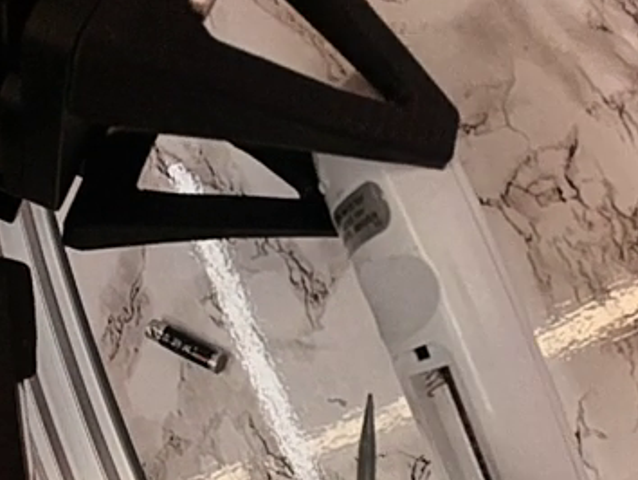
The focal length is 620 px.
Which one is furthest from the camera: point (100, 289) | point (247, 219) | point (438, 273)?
point (100, 289)

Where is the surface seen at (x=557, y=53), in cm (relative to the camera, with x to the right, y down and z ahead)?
(10.8, -8.7, 26.3)

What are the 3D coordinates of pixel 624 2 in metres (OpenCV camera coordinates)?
(0.142, -0.116, 0.258)

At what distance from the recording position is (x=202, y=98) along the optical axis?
10.0 centimetres

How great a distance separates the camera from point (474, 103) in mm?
270

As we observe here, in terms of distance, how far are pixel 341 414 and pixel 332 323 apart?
0.040 metres

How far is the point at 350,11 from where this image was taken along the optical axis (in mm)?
125

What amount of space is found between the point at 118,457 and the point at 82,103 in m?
0.242

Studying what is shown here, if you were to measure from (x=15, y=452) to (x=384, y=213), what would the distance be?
89 mm

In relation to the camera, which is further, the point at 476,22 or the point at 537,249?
the point at 476,22

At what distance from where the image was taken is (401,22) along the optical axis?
28.7cm

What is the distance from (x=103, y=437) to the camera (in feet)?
0.965

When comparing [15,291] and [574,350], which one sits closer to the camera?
[15,291]

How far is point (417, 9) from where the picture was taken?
11.25 inches

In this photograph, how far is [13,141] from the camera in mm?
114

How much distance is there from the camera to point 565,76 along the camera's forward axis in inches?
10.24

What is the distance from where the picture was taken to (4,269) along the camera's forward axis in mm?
97

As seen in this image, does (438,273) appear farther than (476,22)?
No

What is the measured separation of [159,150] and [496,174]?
167 mm

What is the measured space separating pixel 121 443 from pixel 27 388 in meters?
0.070

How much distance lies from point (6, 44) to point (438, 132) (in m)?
0.087

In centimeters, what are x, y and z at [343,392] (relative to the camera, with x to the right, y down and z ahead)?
(1.0, 6.6, 26.4)

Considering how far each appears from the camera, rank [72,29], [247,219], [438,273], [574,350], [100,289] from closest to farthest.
[72,29], [438,273], [247,219], [574,350], [100,289]
